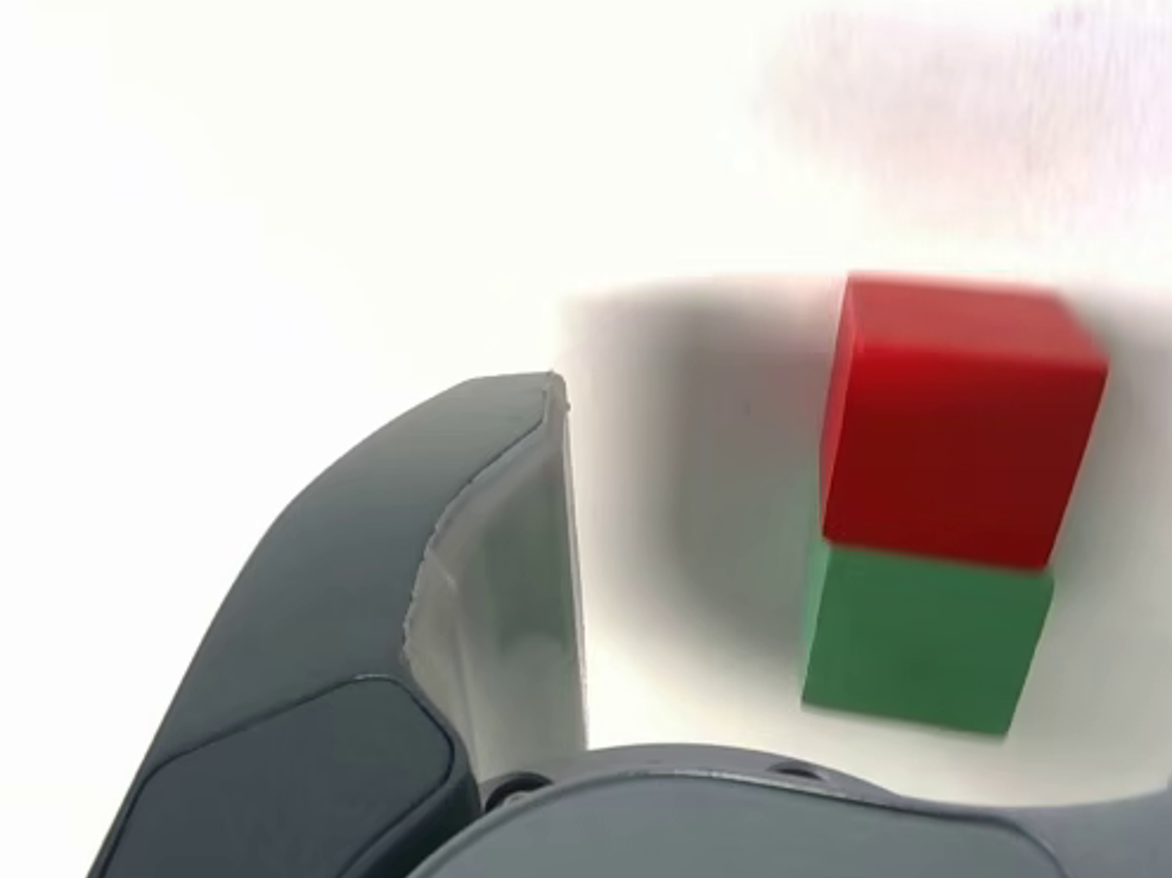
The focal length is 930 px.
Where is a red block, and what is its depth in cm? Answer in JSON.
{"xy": [969, 384], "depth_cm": 15.5}
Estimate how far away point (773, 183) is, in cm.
18.3
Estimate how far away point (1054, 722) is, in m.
0.22
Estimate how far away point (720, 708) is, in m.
0.24
